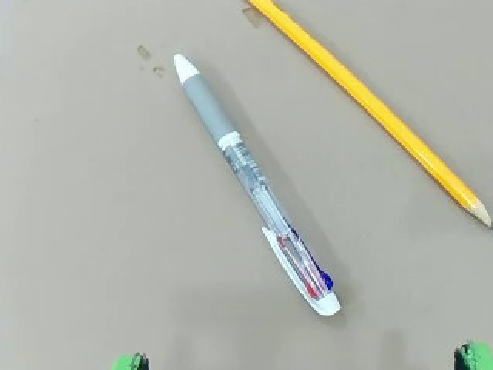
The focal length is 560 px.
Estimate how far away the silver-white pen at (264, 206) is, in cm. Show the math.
Real size ≈ 14.1 cm
Edge pixels: (174, 61), (333, 315)
Size in pixels = √((333 - 174)² + (315 - 61)²) = 300 px
Distance from the camera = focal length × real size / size in pixels = 560 × 14.1 / 300 = 26.3 cm
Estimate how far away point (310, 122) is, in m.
0.253
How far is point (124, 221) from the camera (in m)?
0.261
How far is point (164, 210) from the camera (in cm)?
25.9
